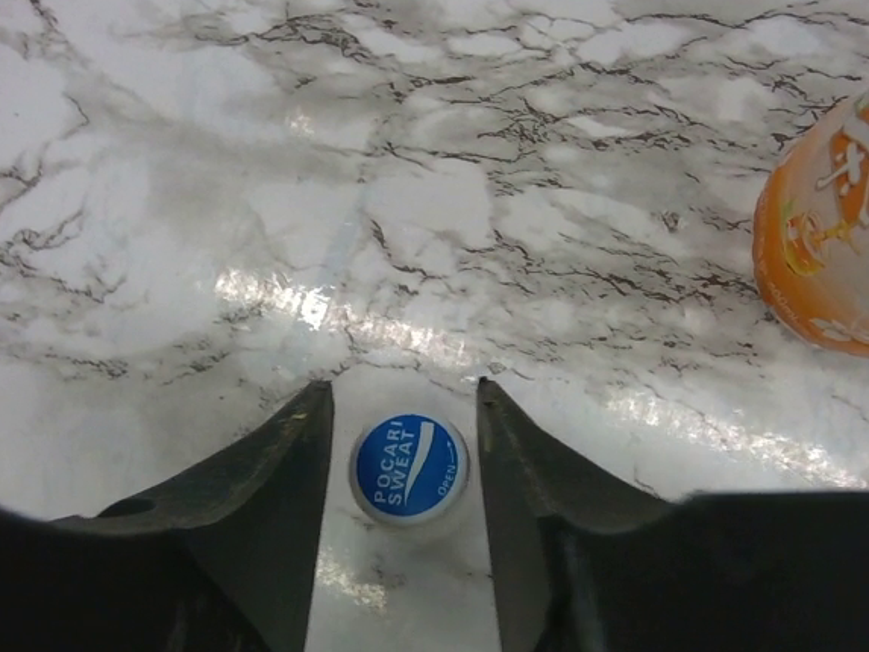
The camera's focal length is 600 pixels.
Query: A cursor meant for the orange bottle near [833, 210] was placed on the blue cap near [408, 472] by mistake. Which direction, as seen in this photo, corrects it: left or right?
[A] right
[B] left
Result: [A] right
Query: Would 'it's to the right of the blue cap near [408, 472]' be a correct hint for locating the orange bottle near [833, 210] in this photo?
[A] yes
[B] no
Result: [A] yes
